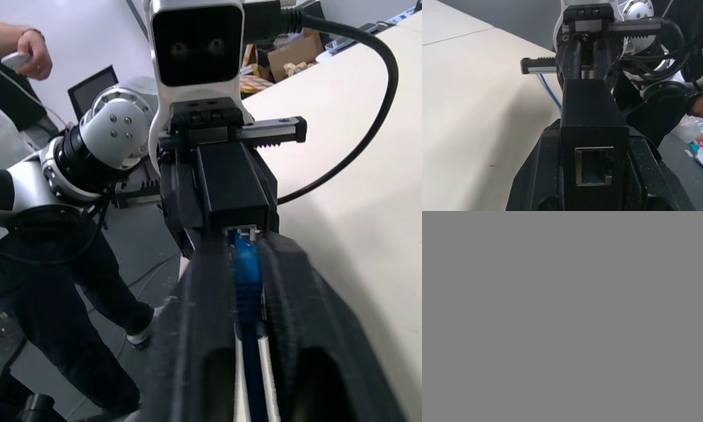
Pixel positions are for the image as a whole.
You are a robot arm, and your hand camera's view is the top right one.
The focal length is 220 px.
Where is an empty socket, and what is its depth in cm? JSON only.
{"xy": [594, 166], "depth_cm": 6.7}
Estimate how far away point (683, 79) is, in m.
0.33
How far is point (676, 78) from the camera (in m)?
0.32
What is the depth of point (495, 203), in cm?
19.0
